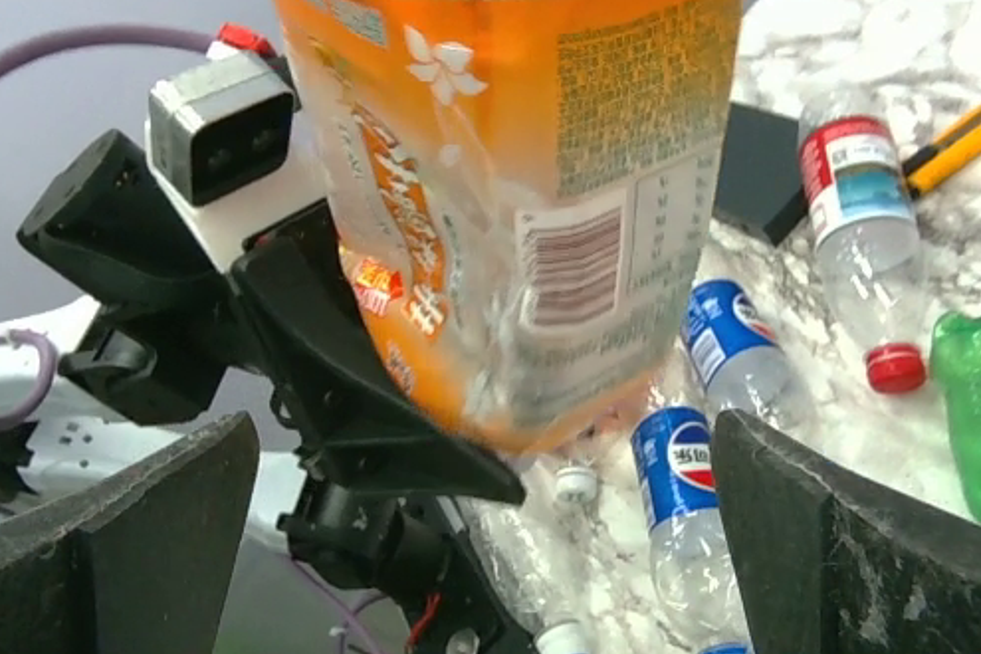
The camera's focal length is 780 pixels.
Query: Which direction, left or right, do you sweep the blue-capped bottle @ [746, 373] to get it farther from the gripper, as the camera sees it?
A: left
B: right
Result: B: right
Query: Which side should I shove the blue-capped bottle @ [746, 373] from, right or left, so it slides out of the frame across the closer side edge?
A: right
B: left
Result: B: left
